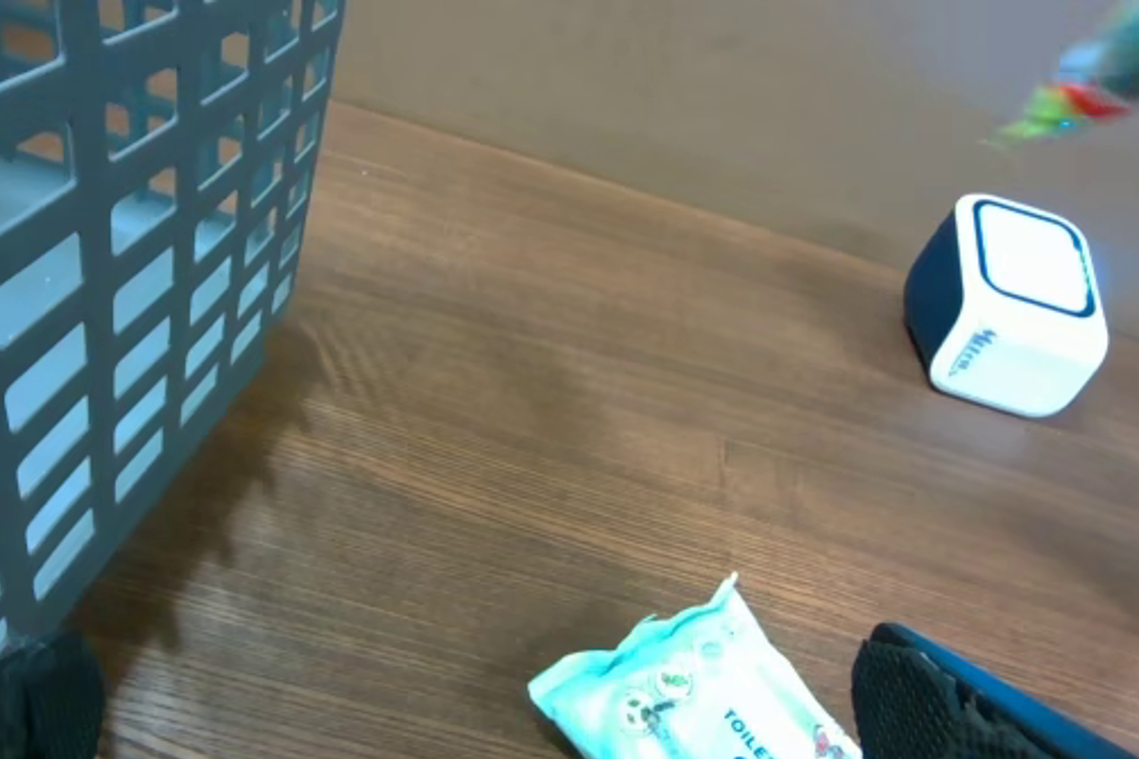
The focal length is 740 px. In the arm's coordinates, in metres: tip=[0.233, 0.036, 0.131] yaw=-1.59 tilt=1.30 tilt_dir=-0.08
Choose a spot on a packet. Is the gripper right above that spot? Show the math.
Packet: pixel (689, 714)
Where the gripper would land: below the picture
Offset right in the picture ≈ 0.089 m
Offset up in the picture ≈ 0.055 m
Picture right, in the arm's axes = (cos(yaw), sin(yaw)) = (cos(-1.59), sin(-1.59)) = (-0.019, -1.000)
Picture up, in the arm's axes = (-sin(yaw), cos(yaw)) = (1.000, -0.019)
Move = offset right × picture right + offset up × picture up = 0.089 × (-0.019, -1.000) + 0.055 × (1.000, -0.019) = (0.053, -0.090) m
New position = tip + move = (0.233, 0.036) + (0.053, -0.090) = (0.286, -0.054) m
Length of the move = √(0.053² + (-0.090)²) = 0.104 m
Lined up (within 0.02 m)? 0.104 ≥ 0.02, so no
